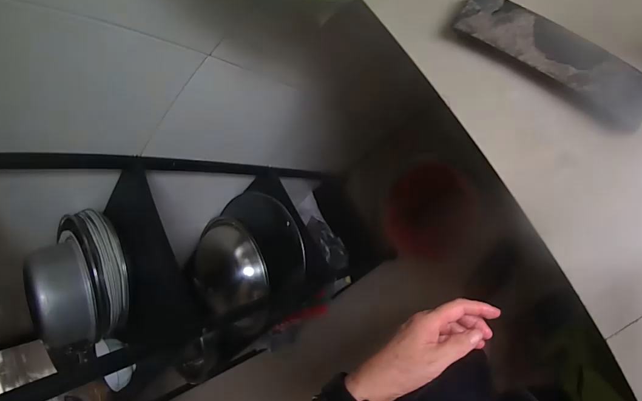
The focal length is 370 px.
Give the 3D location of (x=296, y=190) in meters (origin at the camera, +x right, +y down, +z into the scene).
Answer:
(-0.085, -0.034, 1.270)

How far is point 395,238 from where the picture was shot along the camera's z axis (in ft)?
3.723

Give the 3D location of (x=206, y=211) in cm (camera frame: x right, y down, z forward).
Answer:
(-35.2, 2.5, 109.7)

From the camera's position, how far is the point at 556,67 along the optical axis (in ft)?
0.898

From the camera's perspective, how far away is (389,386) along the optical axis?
0.919 ft

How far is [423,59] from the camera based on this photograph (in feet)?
1.193

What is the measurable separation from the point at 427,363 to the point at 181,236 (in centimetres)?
104.7

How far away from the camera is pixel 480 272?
102.7cm

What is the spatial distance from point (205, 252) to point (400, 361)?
0.822m

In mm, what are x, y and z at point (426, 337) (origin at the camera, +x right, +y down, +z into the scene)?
(87, 119, 297)

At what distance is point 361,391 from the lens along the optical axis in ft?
0.932

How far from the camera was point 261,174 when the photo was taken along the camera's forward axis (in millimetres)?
991

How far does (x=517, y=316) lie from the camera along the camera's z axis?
930mm

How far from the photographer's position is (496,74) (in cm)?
32.6

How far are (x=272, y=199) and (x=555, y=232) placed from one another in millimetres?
738
